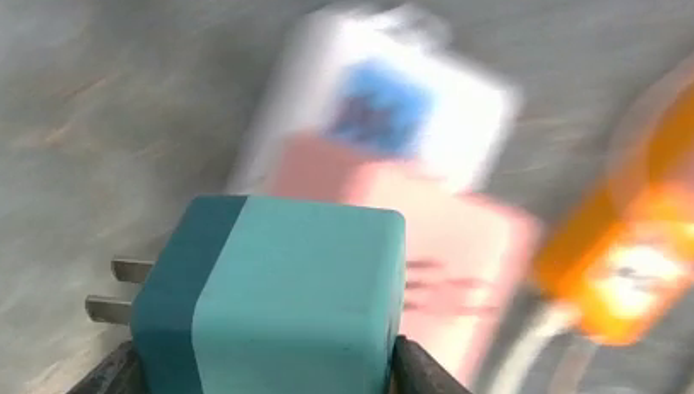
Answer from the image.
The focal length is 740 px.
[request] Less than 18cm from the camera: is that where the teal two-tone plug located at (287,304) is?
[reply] Yes.
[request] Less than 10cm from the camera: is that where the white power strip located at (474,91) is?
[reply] No.
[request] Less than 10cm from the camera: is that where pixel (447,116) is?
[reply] No.
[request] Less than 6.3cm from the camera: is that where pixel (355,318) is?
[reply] No.
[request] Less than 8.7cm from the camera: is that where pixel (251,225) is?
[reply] No.
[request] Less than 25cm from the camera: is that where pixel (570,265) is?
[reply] No.
